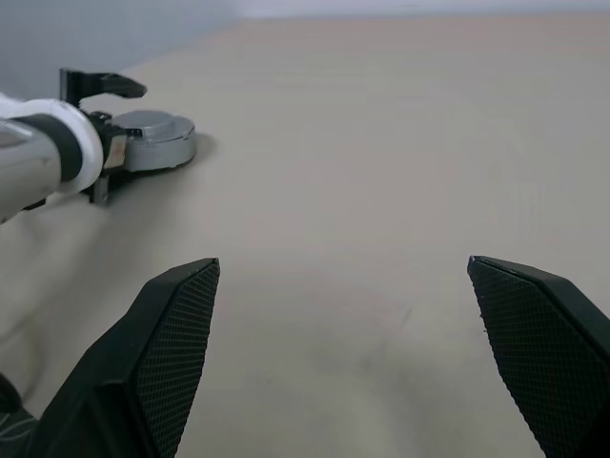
Find how much deeper the spot at pixel (107, 80) is than the spot at pixel (39, 386) in this image. [mm]
=> About 98 mm
Looking at this photo, what's the depth of the spot at pixel (56, 357) (mm)?
=> About 212 mm
Which is closest to the camera between the spot at pixel (87, 180) and the lid located at (156, 133)?
=> The spot at pixel (87, 180)
